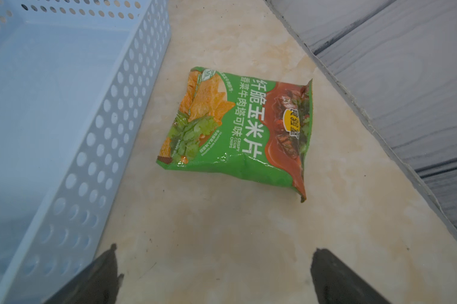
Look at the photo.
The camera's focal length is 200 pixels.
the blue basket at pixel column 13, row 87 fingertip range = 304 mm.
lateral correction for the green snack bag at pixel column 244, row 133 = Right.
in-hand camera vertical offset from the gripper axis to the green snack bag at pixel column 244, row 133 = Up: 15 mm.
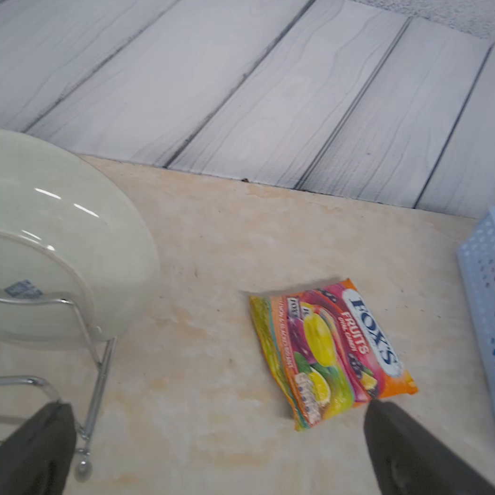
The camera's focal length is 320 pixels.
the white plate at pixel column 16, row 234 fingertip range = 133 mm.
